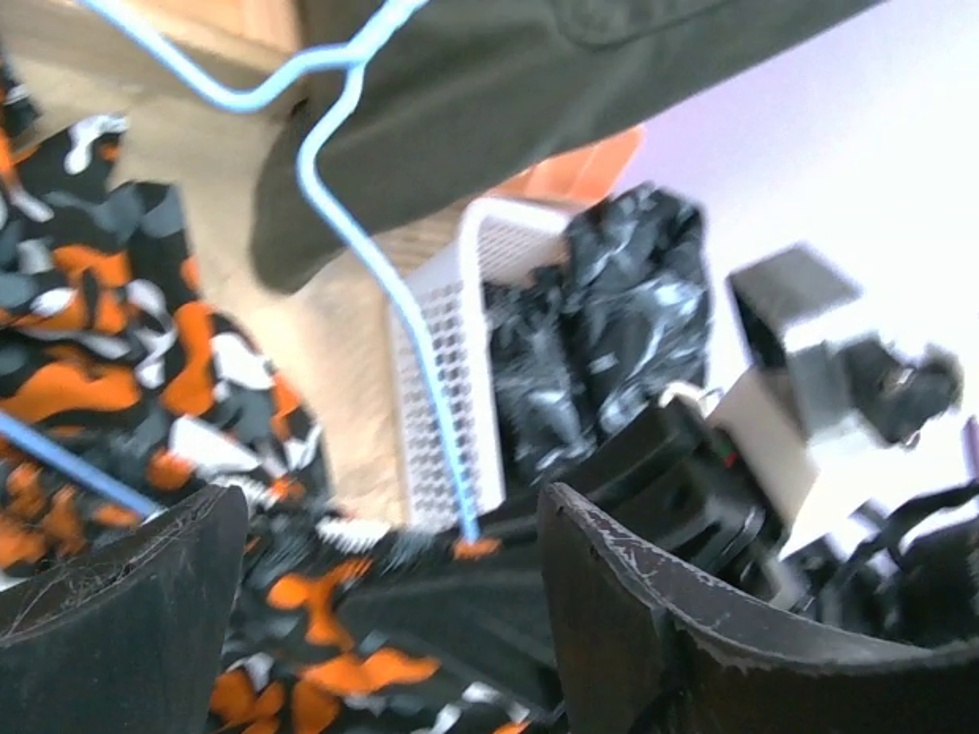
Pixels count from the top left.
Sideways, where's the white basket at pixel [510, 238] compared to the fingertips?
Centering the tool tip on the white basket calls for a sideways translation of 2.6 inches right.
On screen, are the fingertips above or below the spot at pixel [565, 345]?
In the shot, the fingertips are below the spot at pixel [565, 345].
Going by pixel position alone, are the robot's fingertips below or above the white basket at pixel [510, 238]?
In the camera image, the robot's fingertips are below the white basket at pixel [510, 238].
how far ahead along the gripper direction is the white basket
The white basket lies ahead of the gripper tips, along the gripper axis, by 12.2 inches.
